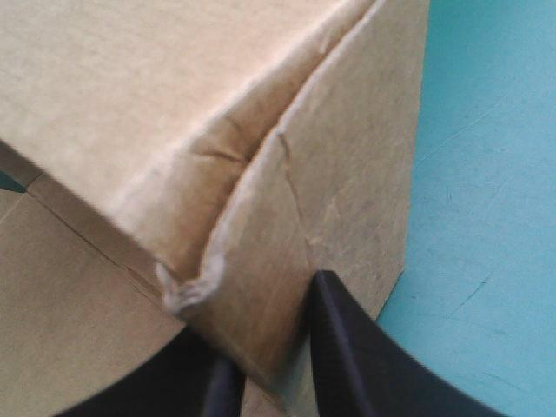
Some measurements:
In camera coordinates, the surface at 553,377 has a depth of 20.1 cm.
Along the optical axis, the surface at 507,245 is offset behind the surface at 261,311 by 14.6 cm.
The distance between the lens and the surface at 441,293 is 23.1 cm.
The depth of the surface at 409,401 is 6.3 cm.
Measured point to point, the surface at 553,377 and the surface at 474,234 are 7.6 cm apart.
